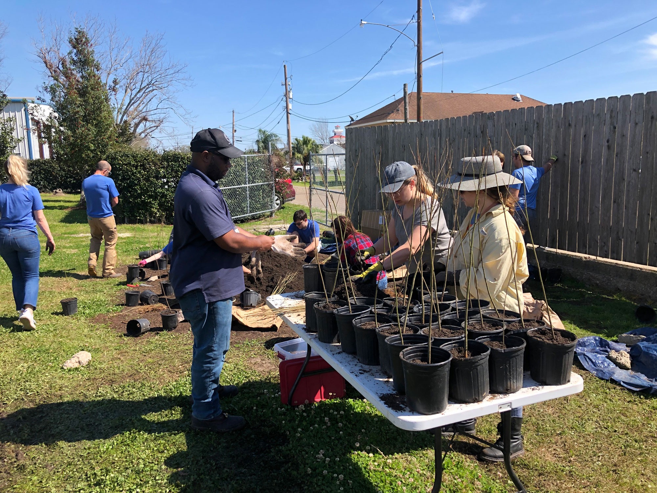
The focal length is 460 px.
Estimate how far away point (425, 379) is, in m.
1.87
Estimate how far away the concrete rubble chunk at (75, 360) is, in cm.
435.9
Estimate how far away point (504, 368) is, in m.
2.02
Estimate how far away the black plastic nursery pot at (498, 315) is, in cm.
262.9
